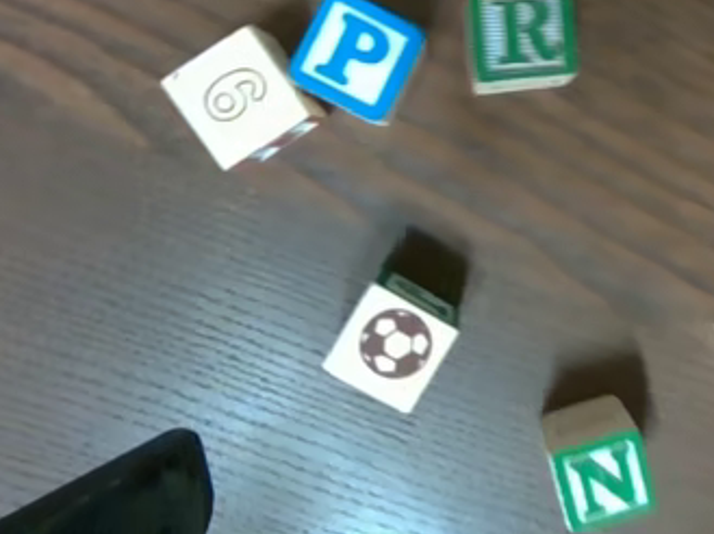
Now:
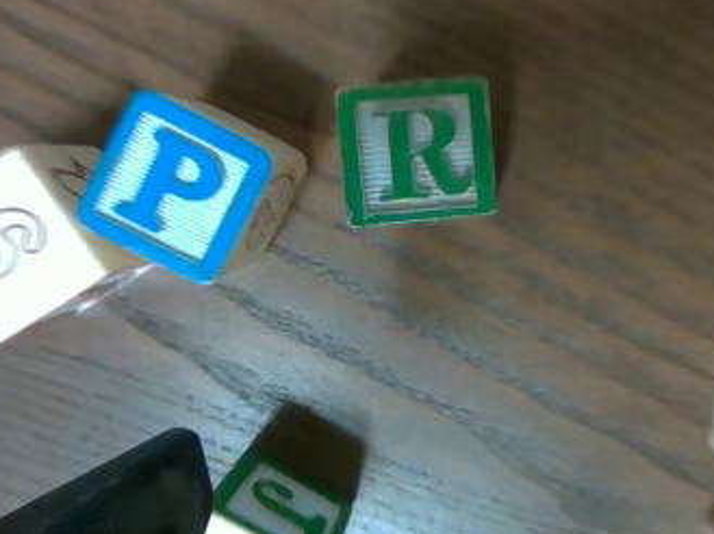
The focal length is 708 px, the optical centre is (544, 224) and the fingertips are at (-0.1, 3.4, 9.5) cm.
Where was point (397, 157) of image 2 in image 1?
[509, 34]
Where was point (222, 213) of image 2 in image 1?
[388, 73]
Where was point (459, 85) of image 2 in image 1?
out of view
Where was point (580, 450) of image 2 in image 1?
[624, 267]
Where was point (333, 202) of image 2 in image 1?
[445, 79]
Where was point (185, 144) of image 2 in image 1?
[362, 24]
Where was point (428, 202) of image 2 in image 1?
[531, 66]
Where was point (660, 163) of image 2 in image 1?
[681, 53]
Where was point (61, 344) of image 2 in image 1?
[244, 186]
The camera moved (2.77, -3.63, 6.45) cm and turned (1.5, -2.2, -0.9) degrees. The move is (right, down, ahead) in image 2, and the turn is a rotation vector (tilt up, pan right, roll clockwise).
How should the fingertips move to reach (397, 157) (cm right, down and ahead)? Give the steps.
In image 1: (509, 34)
Lens distortion: small
With the camera's turn undone = (509, 34) rotated by (-1.5, 2.2, 0.9) degrees = (539, 54)
Shift in x = 539 - 397 = 142 px
Pixels from centre = 539 - 544 = -5 px
Depth = (focal length × move right - pixels from centre × move ahead) / shift = (708 × 2.77 - (-5) × 6.45) / 142 = (1961.16 - (-32.25)) / 142 = 1993.41 / 142 = 14.0 cm
Right of the camera = (x - centre x) × depth / focal length = (397 - 544) × 14.0 / 708 = -2.9 cm
Down from the camera = (y - centre y) × depth / focal length = (157 - 224) × 14.0 / 708 = -1.3 cm
Offset = (right, down, depth) - fingertips = (-2.9, -1.3, 14.0) - (-0.1, 3.4, 9.5) = (-2.8, -4.7, 4.5) cm
Would closing now pinch that exact spot? no
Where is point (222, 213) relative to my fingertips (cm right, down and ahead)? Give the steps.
In image 1: (388, 73)
Lens distortion: small
With the camera's turn undone = (388, 73) rotated by (-1.5, 2.2, 0.9) degrees = (419, 91)
Shift in x = 419 - 222 = 197 px
Pixels from centre = 419 - 544 = -125 px
Depth = (focal length × move right - pixels from centre × move ahead) / shift = (708 × 2.77 - (-125) × 6.45) / 197 = (1961.16 - (-806.25)) / 197 = 2767.41 / 197 = 14.0 cm
Right of the camera = (x - centre x) × depth / focal length = (222 - 544) × 14.0 / 708 = -6.4 cm
Down from the camera = (y - centre y) × depth / focal length = (213 - 224) × 14.0 / 708 = -0.2 cm
Offset = (right, down, depth) - fingertips = (-6.4, -0.2, 14.0) - (-0.1, 3.4, 9.5) = (-6.3, -3.6, 4.5) cm
Would closing now pinch that exact spot? no
